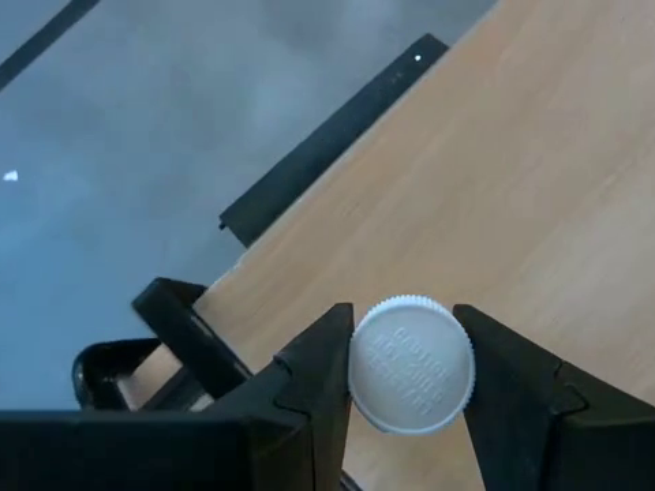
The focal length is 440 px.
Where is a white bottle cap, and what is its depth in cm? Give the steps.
Position in the image: (411, 352)
Edge pixels: (411, 296), (411, 434)
Apparent size = 434 − 296 = 138 px
Physical size ≈ 2.7 cm
Distance = focal length × physical size ÷ apparent size = 440 × 2.7 ÷ 138 = 8.6 cm
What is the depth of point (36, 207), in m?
1.080
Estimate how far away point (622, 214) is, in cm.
14.8
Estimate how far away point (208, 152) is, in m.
1.077
